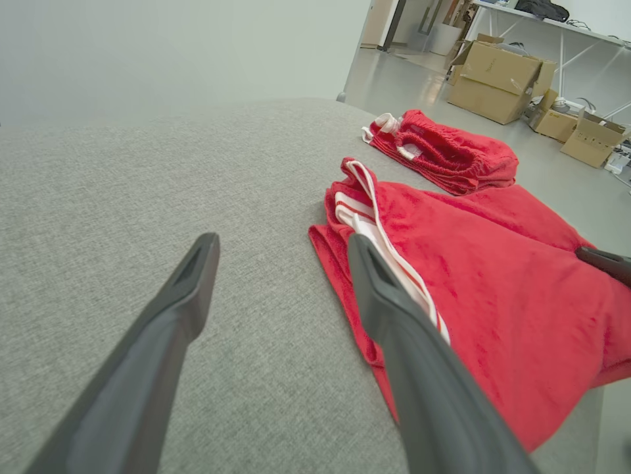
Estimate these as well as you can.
From where this photo was taken, how far away is pixel column 514, row 315? (Unit: millimeters) No need to be exact. 212 mm
Pixel column 25, row 303 or pixel column 434, row 434, which one's closer? Pixel column 434, row 434
what's the real distance pixel column 318, row 249 to pixel column 246, row 274
(Unit: millimeters) No need to be exact. 55 mm
Can you tell how much farther the camera is from pixel column 418, row 174 than from pixel column 137, row 283? (Unit: millimeters) No need to be exact. 218 mm
